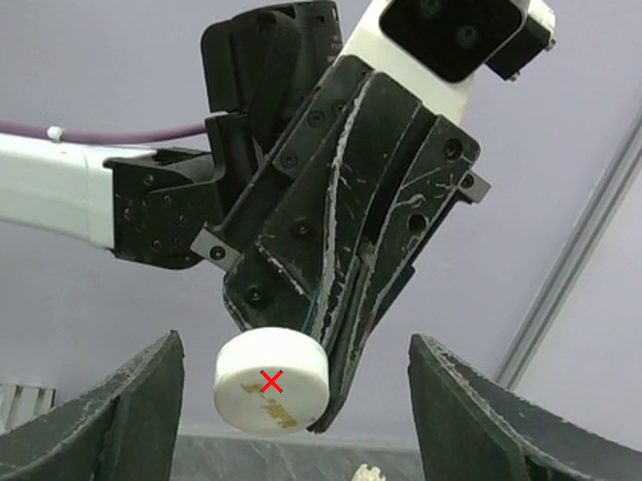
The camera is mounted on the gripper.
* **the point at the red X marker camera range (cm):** 14.6
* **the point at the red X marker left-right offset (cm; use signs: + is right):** -0.6
